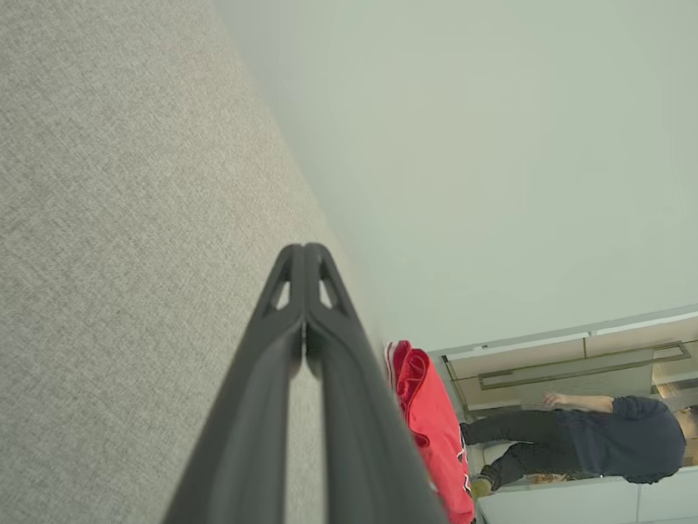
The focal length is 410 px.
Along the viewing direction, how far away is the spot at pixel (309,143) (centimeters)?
72.1 centimeters

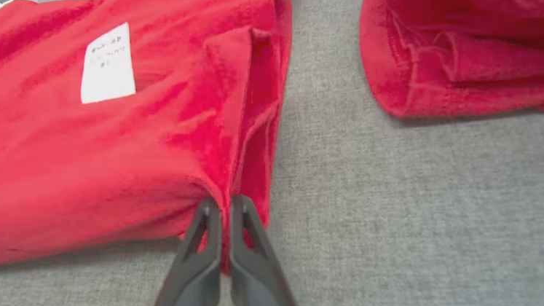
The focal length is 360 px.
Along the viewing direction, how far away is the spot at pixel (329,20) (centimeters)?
18.3 centimeters

